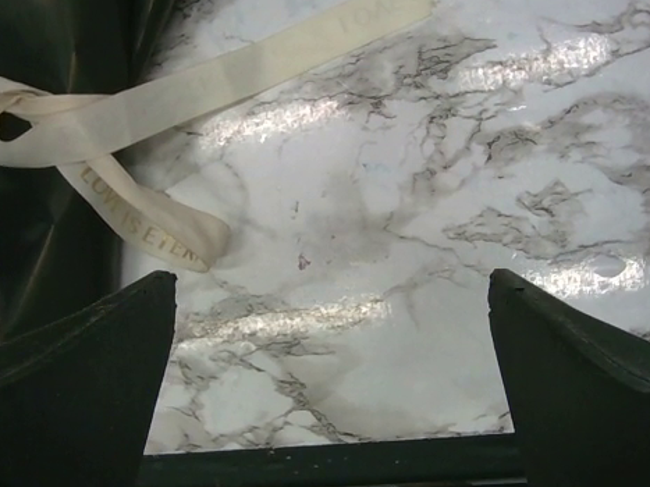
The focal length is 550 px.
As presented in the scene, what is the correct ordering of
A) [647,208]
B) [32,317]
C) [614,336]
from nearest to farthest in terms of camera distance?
[614,336], [647,208], [32,317]

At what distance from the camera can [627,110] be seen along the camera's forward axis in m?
0.259

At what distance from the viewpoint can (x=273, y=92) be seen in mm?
297

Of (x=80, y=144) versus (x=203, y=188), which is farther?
(x=203, y=188)

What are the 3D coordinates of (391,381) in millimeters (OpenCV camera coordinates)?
(38, 77, 310)

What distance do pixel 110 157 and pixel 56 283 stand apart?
7.4cm

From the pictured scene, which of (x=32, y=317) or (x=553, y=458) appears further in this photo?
(x=32, y=317)

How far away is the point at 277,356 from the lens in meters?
0.322

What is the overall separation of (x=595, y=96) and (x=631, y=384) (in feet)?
0.752

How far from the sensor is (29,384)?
0.086 metres

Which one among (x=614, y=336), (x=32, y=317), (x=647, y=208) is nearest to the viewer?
(x=614, y=336)

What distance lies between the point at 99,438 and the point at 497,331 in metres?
0.094

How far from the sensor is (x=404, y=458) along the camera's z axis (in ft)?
1.037

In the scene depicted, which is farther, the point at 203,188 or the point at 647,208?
the point at 203,188

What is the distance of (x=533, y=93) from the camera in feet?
0.878

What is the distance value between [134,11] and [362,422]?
0.838 feet

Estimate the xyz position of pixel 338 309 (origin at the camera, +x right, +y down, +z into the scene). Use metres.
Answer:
(0.008, 0.037, 0.309)

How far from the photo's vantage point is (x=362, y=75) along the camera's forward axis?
285 millimetres

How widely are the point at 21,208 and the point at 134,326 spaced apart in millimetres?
196

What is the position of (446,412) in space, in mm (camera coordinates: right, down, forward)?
(67, 94, 306)

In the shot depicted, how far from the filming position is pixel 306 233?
0.306 meters

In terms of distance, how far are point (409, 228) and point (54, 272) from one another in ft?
0.615

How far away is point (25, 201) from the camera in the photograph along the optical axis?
280 mm
